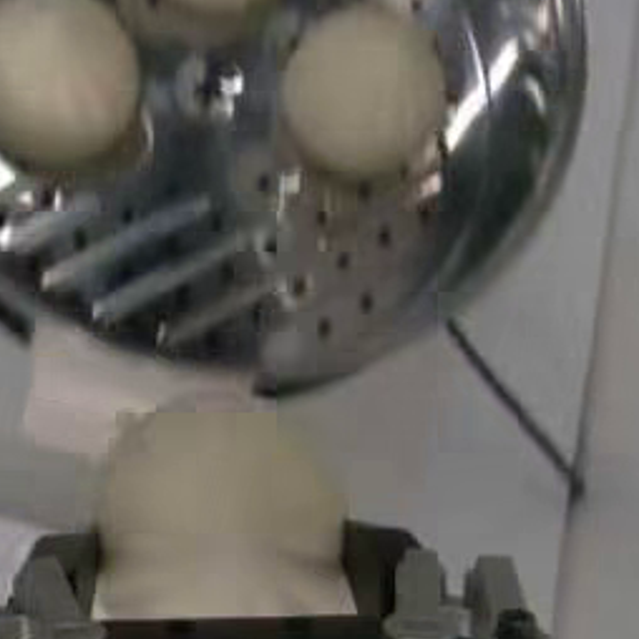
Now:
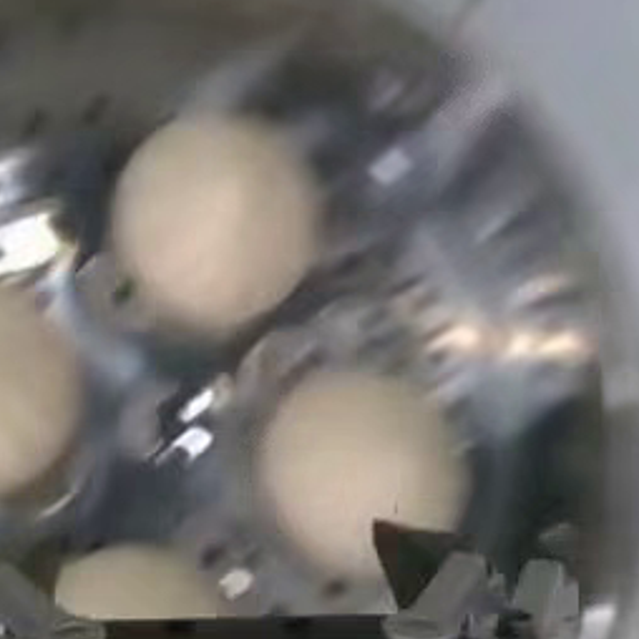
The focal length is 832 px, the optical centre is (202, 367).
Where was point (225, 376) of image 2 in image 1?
[246, 59]
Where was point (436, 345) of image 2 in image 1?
[408, 7]
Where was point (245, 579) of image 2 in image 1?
[293, 205]
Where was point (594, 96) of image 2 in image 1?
out of view
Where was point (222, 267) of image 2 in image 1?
out of view
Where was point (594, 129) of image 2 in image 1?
out of view
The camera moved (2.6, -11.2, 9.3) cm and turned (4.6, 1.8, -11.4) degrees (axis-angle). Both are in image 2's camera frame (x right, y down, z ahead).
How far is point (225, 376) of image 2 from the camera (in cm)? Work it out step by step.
Same point in image 1: (246, 59)
Lens distortion: small
Corrected for the turn = (246, 59) rotated by (-4.6, -1.8, 11.4) degrees = (271, 145)
Shift in y = 145 - 376 = -231 px
Pixels from centre = 145 - 367 = -222 px
Depth = (focal length * move down - pixels from centre * move ahead) / shift = (832 * (-11.2) - (-222) * 9.3) / (-231) = (-9318.4 - (-2064.6)) / (-231) = -7253.8 / (-231) = 31.4 cm
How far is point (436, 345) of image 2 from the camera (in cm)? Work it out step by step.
Same point in image 1: (408, 7)
Lens distortion: small
Corrected for the turn = (408, 7) rotated by (-4.6, -1.8, 11.4) degrees = (433, 129)
Shift in y = 129 - 345 = -216 px
Pixels from centre = 129 - 367 = -238 px
Depth = (focal length * move down - pixels from centre * move ahead) / shift = (832 * (-11.2) - (-238) * 9.3) / (-216) = (-9318.4 - (-2213.4)) / (-216) = -7105 / (-216) = 32.9 cm
